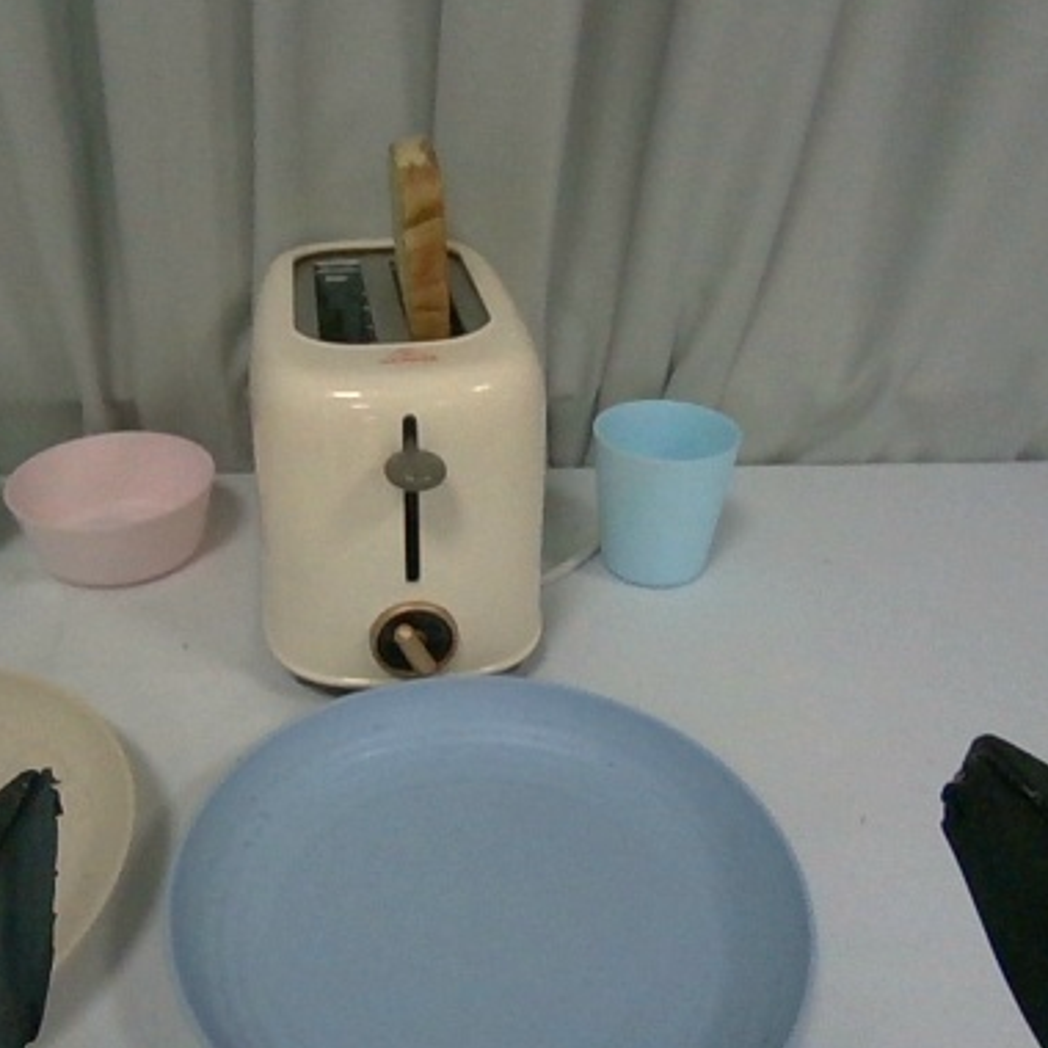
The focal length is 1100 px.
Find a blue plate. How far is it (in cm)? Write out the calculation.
Pixel: (489, 919)
Edges: (172, 928), (812, 928)
Apparent span = 812 − 172 = 640 px
Real span ≈ 22.2 cm
Distance = focal length × real span / apparent span = 1100 × 22.2 / 640 = 38.2 cm
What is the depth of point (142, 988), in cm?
38.8
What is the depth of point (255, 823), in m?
0.44
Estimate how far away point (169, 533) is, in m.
0.62
